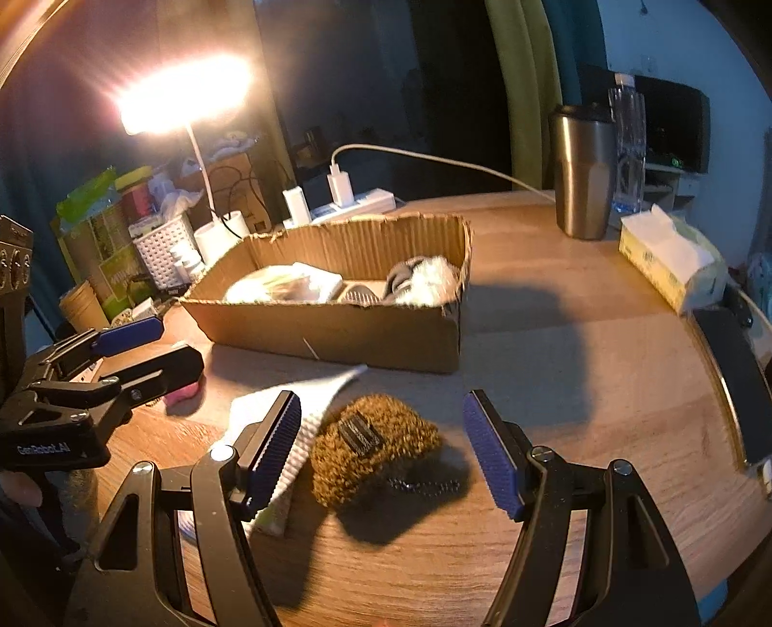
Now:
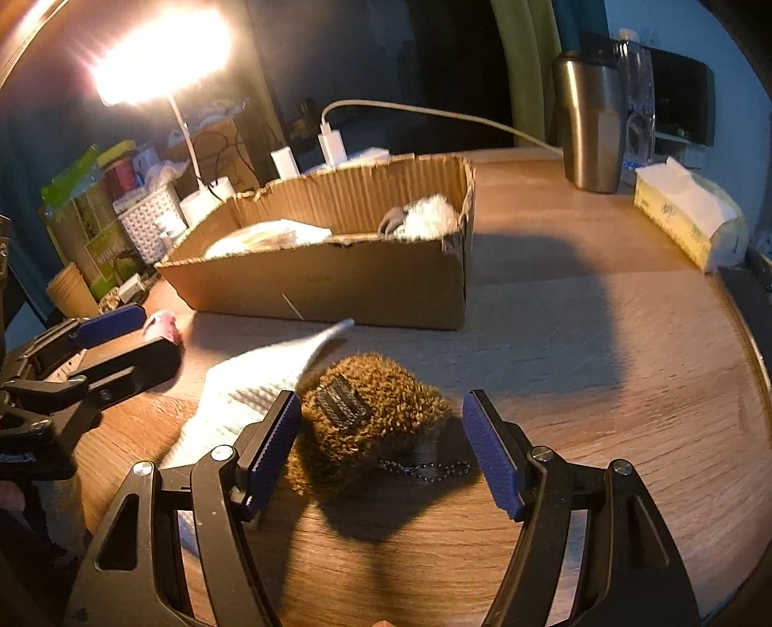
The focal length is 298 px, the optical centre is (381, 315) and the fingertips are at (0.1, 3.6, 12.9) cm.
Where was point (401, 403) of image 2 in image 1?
[406, 434]
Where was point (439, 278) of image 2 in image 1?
[439, 335]
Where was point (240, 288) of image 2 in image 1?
[263, 330]
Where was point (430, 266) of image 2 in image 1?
[432, 327]
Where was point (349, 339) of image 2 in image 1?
[362, 380]
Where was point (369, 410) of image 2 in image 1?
[381, 440]
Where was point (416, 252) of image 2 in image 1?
[421, 316]
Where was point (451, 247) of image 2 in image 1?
[450, 313]
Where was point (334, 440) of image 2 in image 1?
[353, 463]
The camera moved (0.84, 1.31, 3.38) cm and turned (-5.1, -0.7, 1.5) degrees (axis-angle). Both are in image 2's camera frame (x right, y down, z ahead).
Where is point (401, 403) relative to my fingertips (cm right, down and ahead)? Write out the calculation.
In image 1: (406, 434)
Lens distortion: too large to triangulate
Depth ≈ 11.8 cm
Right of the camera = (x - centre x) × depth / focal length = (401 - 381) × 11.8 / 298 = 0.8 cm
Down from the camera = (y - centre y) × depth / focal length = (403 - 315) × 11.8 / 298 = 3.5 cm
Offset = (right, down, depth) - fingertips = (0.8, 3.5, 11.8) - (0.1, 3.6, 12.9) = (0.7, -0.1, -1.1) cm
Between the fingers? yes
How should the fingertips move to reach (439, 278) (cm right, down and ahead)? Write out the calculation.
In image 1: (439, 335)
Lens distortion: small
Without the rotation = (439, 335) rotated by (5.1, 0.7, -1.5) degrees = (443, 307)
Shift in y = 307 - 278 = 29 px
Pixels from centre = 307 - 315 = -8 px
Depth = (focal length × move down - pixels from centre × move ahead) / shift = (298 × 1.31 - (-8) × 3.38) / 29 = (390.38 - (-27.04)) / 29 = 417.42 / 29 = 14.4 cm
Right of the camera = (x - centre x) × depth / focal length = (439 - 381) × 14.4 / 298 = 2.8 cm
Down from the camera = (y - centre y) × depth / focal length = (278 - 315) × 14.4 / 298 = -1.8 cm
Offset = (right, down, depth) - fingertips = (2.8, -1.8, 14.4) - (0.1, 3.6, 12.9) = (2.7, -5.4, 1.5) cm
Between the fingers? no
